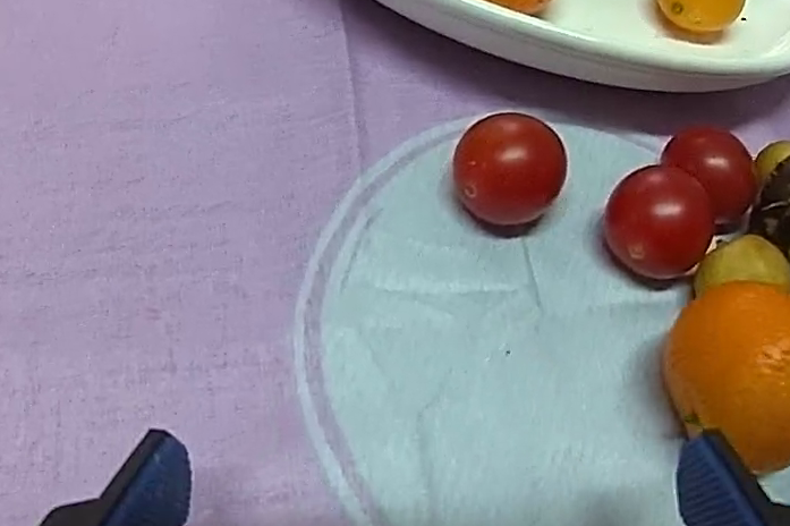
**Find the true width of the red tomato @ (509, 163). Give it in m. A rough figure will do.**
The red tomato @ (509, 163) has a width of 0.03 m.

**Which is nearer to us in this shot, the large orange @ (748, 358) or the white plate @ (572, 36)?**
Checking the large orange @ (748, 358) against the white plate @ (572, 36), the one with less depth is the large orange.

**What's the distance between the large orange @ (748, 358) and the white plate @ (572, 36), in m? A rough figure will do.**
The estimated distance from the white plate @ (572, 36) to the large orange @ (748, 358) is 0.10 m.

